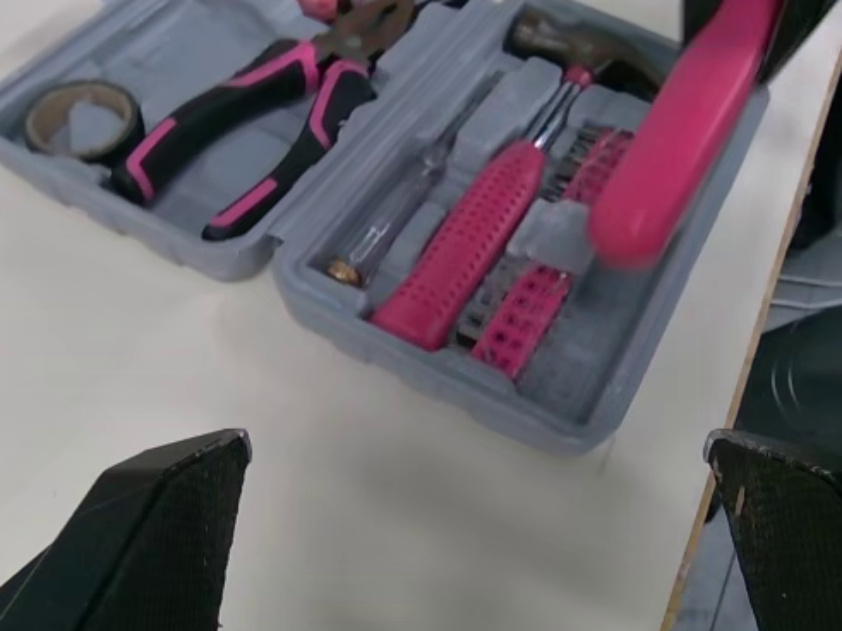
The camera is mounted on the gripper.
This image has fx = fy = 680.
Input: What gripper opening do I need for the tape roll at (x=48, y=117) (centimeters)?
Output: 4.3
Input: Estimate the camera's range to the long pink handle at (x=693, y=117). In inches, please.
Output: 6.4
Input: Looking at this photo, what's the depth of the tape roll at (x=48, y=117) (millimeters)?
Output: 249
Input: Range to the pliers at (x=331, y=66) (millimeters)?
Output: 264
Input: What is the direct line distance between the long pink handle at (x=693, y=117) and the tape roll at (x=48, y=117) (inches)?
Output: 8.9
